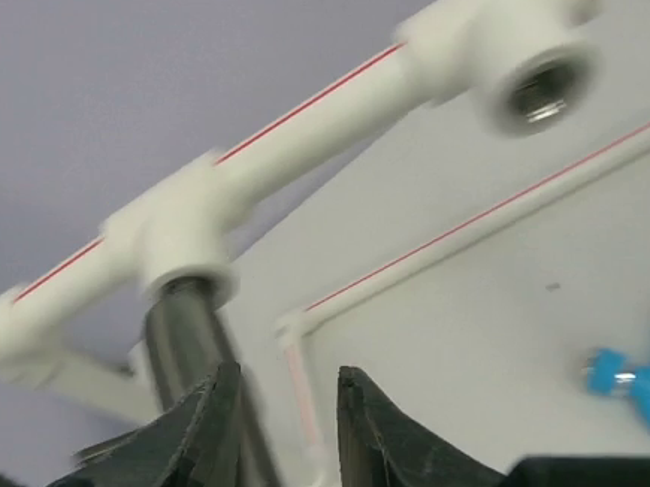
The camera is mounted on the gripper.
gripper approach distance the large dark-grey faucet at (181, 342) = 2 in.
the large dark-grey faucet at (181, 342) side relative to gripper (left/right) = Left.
